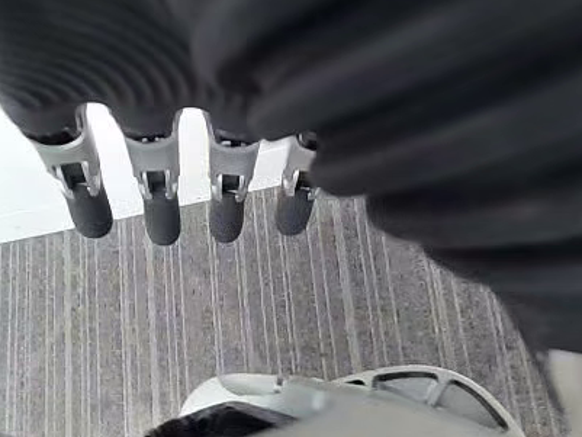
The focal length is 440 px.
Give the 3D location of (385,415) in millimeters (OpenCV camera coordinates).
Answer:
(26, 53, 114)

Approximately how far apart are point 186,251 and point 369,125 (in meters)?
0.600

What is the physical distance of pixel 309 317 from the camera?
58.6cm

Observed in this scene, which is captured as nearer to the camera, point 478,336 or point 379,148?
point 379,148

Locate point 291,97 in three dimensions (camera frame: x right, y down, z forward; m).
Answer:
(0.000, -0.017, 0.068)

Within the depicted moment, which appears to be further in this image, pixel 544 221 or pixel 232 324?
pixel 232 324

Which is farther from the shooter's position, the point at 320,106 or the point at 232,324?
the point at 232,324

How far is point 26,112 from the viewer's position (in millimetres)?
95

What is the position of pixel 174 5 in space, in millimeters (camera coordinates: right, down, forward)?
(-16, -29, 65)

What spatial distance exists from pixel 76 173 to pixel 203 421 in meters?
0.095

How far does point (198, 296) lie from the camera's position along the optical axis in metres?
0.613

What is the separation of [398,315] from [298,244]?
16.6 centimetres

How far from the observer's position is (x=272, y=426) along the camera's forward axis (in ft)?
0.279

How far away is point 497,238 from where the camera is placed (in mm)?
67

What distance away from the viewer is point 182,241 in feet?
2.122

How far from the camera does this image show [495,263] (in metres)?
0.070

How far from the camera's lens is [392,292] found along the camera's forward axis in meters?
0.588

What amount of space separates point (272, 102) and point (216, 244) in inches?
22.89

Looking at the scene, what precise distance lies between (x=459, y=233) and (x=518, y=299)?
1.8 cm

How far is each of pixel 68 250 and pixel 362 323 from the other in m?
0.464

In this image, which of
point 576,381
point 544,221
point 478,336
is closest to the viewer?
point 544,221

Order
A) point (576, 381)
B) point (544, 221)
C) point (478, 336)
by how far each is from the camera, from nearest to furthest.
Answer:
point (544, 221) < point (576, 381) < point (478, 336)

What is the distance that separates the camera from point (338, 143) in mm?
73
